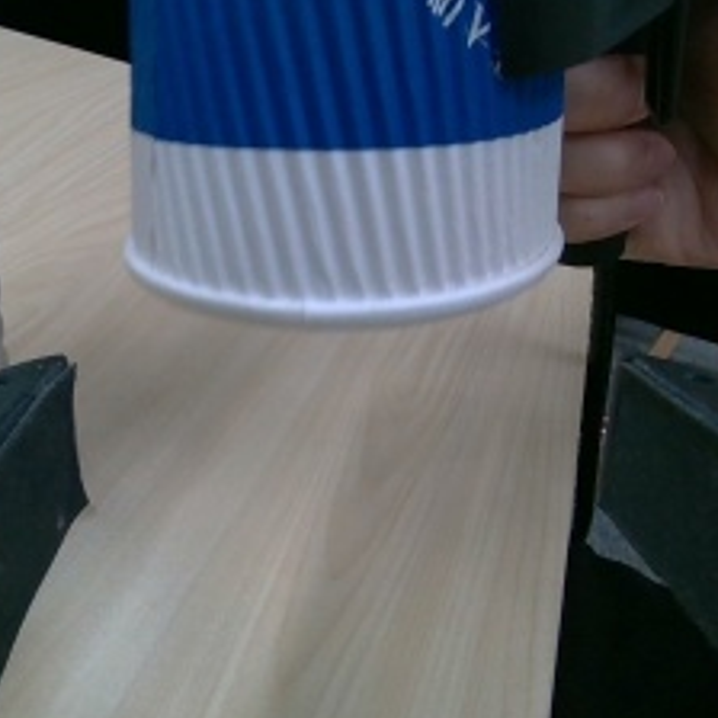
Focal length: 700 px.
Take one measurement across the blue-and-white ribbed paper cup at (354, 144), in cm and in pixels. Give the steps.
Physical size ≈ 6.5 cm
Endpoints: (133, 144), (559, 144)
Size in pixels = 559 − 133 = 426 px
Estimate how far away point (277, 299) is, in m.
0.101
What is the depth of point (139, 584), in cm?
20.8
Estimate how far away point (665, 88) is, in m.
0.141
